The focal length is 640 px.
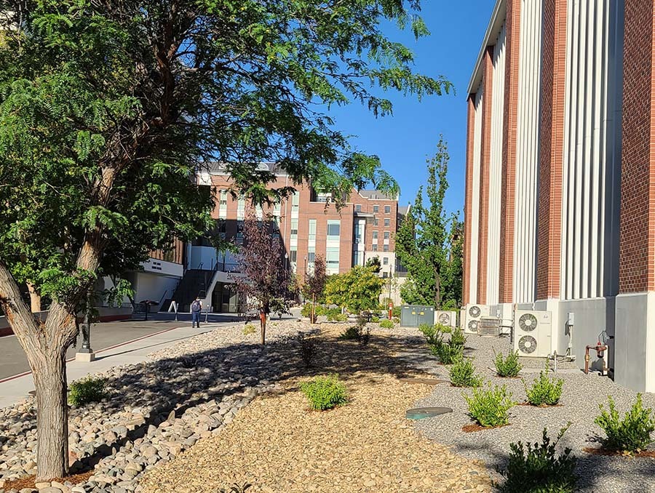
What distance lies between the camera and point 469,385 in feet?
36.8

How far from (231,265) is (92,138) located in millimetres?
65662

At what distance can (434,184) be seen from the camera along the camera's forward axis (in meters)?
35.2

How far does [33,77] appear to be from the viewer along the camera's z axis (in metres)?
7.67

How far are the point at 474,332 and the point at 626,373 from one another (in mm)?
16411

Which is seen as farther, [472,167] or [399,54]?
[472,167]

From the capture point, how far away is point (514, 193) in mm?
24906

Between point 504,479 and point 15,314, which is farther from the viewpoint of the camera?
point 15,314

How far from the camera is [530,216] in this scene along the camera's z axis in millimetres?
21844

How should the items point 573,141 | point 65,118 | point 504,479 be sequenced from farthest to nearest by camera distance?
1. point 573,141
2. point 65,118
3. point 504,479

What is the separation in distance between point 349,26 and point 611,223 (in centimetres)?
787

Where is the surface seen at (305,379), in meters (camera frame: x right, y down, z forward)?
(-0.48, 2.85, 13.71)

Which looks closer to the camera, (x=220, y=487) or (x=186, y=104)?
(x=220, y=487)

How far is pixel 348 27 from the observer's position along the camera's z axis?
8125 millimetres

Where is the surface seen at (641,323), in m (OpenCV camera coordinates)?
(4.94, 1.21, 10.06)

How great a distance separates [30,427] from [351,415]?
4980 mm

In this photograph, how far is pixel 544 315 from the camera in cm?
1535

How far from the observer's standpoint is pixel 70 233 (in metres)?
8.53

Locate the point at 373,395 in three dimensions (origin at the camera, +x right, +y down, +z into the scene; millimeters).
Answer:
(806, 2608, 11148)

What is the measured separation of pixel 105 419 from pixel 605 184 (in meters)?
10.8

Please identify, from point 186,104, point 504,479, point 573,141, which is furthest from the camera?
point 573,141

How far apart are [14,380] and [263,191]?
9.11 meters

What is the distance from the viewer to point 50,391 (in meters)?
7.43
